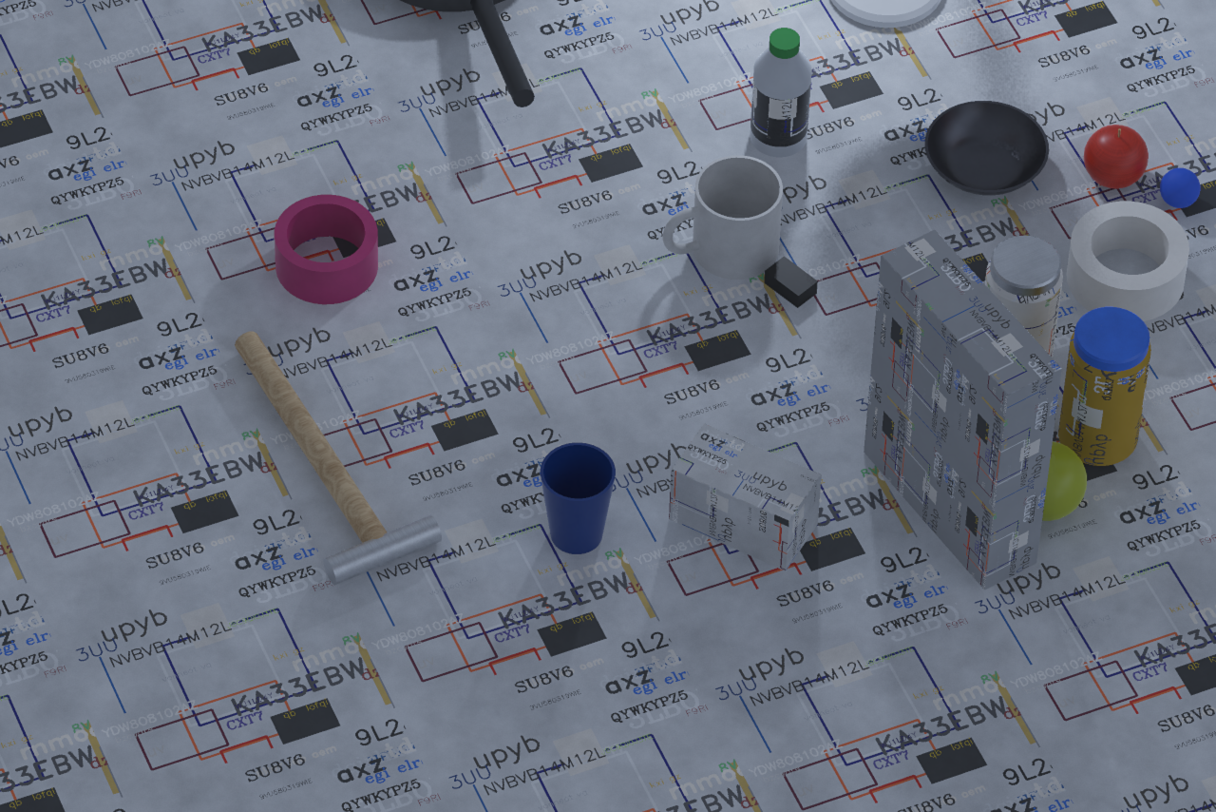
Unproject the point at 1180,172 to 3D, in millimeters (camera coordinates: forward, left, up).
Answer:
(5273, -562, 229)

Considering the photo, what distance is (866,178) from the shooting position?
5314 mm

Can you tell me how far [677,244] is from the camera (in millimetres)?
5212

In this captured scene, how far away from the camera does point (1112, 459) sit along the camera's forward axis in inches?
199.71

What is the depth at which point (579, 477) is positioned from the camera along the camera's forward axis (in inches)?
196.80

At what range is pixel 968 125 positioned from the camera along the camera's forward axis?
5.342m

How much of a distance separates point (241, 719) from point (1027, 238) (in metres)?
0.876

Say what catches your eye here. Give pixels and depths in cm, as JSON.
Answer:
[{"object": "hammer", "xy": [334, 476], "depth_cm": 502.7}]

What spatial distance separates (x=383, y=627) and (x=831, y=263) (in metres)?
0.621

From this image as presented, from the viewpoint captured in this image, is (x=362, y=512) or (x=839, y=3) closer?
(x=362, y=512)

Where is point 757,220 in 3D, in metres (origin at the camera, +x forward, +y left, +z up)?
(5.164, -0.144, 0.179)

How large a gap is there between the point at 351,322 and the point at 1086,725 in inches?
32.67

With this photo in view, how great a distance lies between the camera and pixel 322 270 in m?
5.159

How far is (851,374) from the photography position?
16.902 feet

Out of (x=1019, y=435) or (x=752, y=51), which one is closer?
(x=1019, y=435)

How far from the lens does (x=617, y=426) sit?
5105 millimetres

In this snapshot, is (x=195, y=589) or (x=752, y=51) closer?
(x=195, y=589)

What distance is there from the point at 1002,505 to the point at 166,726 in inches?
30.98
